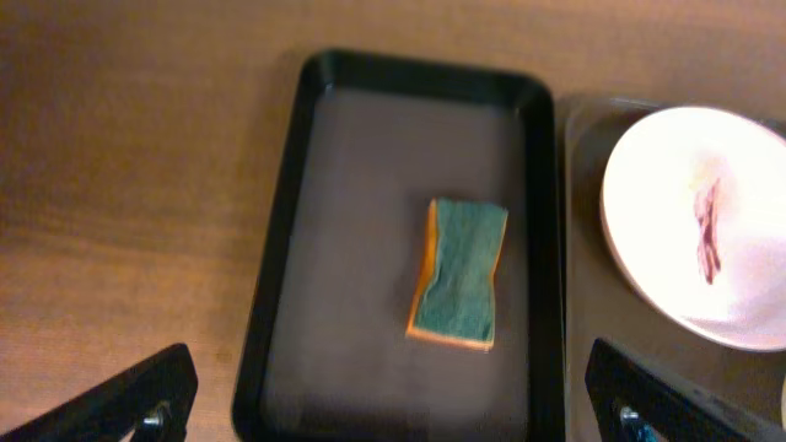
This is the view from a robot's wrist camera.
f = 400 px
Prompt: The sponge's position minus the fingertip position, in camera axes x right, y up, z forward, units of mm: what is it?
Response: (36, -24, 152)

